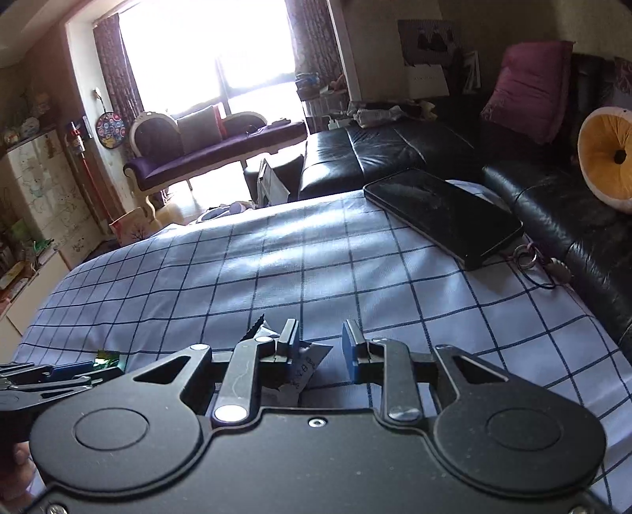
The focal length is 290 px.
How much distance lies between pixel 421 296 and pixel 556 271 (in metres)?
0.12

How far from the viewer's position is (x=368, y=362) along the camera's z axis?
0.09 metres

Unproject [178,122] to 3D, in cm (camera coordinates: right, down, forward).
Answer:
(-134.8, -130.1, 237.6)

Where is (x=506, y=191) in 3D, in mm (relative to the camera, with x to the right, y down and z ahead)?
(607, -221, 804)

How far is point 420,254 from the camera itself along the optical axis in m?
0.23

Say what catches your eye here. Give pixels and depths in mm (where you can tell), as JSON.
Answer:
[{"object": "yellow round cushion", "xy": [604, 157]}, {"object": "cord", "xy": [541, 265]}, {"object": "black leather sofa", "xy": [553, 206], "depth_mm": 626}, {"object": "pouch", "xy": [304, 365]}]

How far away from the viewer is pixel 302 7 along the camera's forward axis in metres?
1.76

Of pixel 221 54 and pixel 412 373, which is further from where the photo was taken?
pixel 221 54

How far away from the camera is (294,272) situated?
9.81 inches

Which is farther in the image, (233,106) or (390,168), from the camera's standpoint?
(233,106)

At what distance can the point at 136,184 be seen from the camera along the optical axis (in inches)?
87.81

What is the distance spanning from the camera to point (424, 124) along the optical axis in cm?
139.9

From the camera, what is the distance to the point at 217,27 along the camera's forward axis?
202.3cm

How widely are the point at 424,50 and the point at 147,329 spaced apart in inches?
89.08

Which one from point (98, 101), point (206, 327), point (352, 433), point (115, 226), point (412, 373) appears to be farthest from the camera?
point (98, 101)

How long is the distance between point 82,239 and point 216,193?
4.542 feet

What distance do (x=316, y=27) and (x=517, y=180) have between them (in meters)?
2.08

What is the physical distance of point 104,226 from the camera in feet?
7.24
